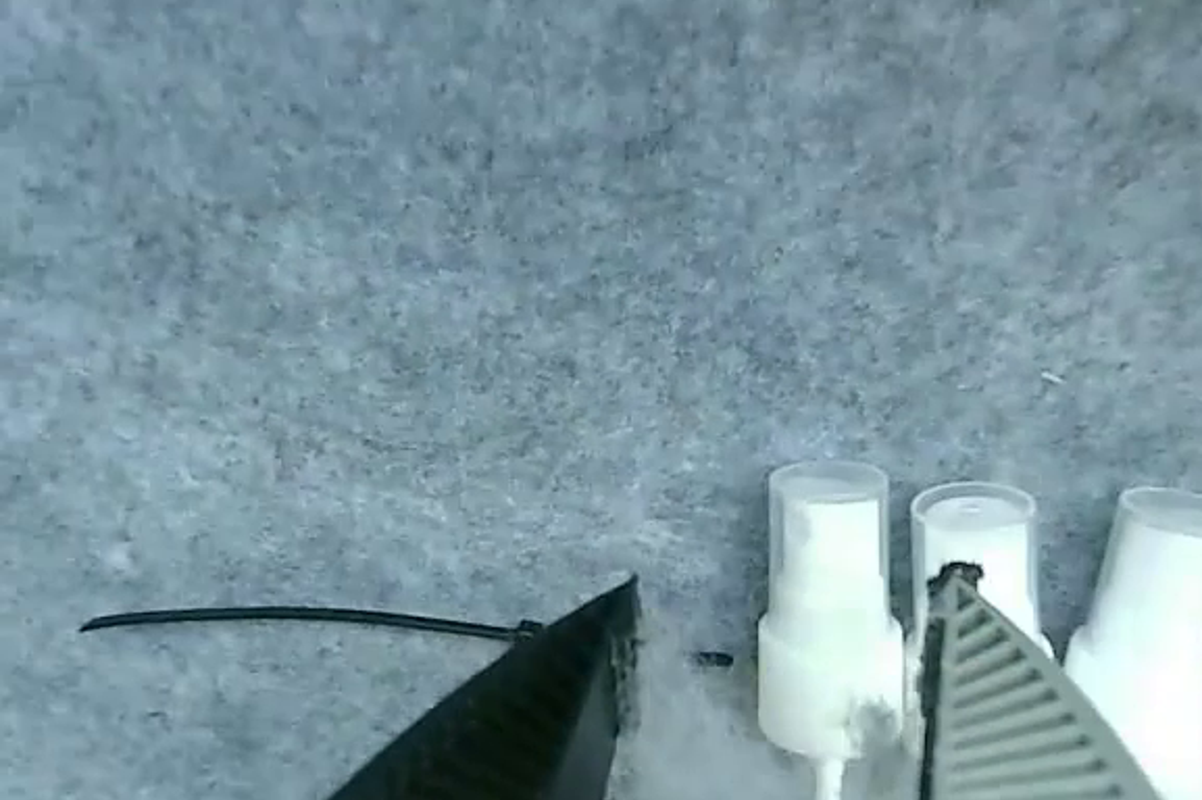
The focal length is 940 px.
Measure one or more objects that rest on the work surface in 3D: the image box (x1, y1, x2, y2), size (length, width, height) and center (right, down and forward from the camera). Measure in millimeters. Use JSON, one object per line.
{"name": "white spray bottle nozzle", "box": [758, 460, 902, 760], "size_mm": [41, 20, 19], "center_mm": [35, 33, 141]}

